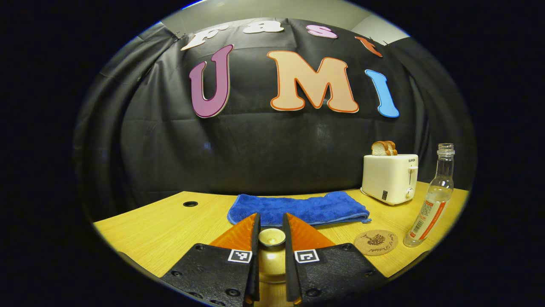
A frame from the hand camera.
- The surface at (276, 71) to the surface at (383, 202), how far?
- 0.629 metres
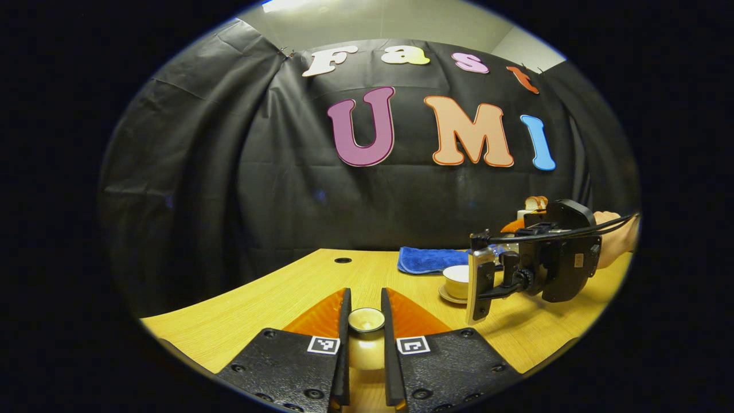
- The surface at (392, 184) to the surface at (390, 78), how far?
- 0.533 metres
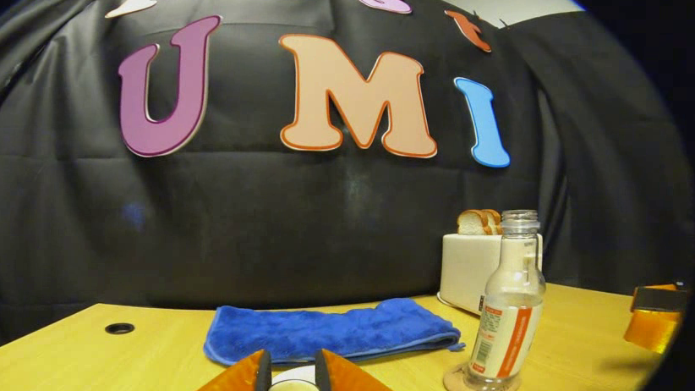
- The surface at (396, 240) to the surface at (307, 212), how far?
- 0.192 metres
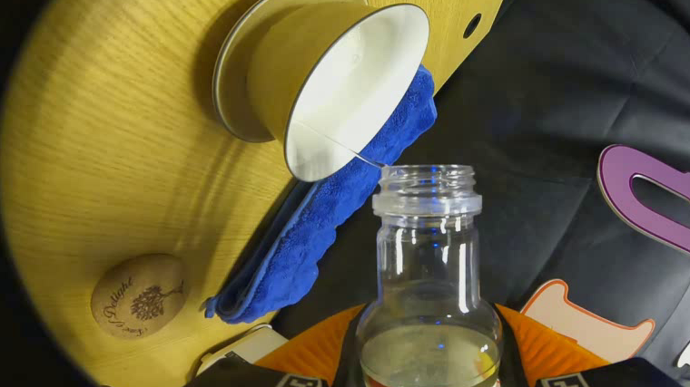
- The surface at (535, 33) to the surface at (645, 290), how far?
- 0.665 metres
